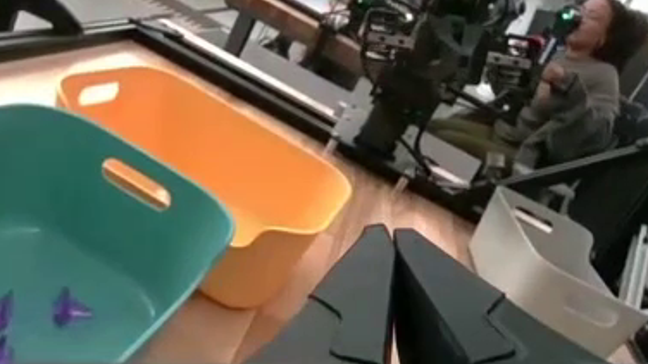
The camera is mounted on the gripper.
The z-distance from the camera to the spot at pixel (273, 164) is 47 cm.
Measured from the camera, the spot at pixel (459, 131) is 203 cm away.
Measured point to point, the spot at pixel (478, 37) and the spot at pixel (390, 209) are 22 cm apart.
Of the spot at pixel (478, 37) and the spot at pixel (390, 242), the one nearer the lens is the spot at pixel (390, 242).
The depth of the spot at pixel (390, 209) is 67 cm.
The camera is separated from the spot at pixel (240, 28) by 180 cm.
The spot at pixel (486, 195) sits 75 cm from the camera.
